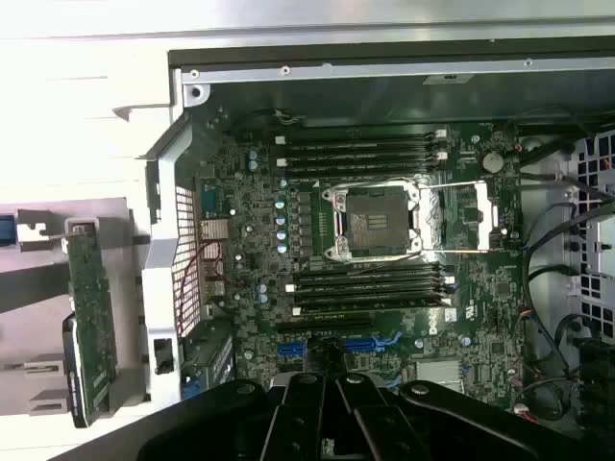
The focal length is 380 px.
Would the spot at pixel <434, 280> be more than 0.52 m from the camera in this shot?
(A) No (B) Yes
A
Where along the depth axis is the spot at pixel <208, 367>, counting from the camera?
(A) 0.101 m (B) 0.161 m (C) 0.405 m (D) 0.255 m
D
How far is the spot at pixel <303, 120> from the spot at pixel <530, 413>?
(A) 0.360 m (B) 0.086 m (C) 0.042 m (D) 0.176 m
A
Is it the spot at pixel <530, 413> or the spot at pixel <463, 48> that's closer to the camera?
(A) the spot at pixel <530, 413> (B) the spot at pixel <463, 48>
B
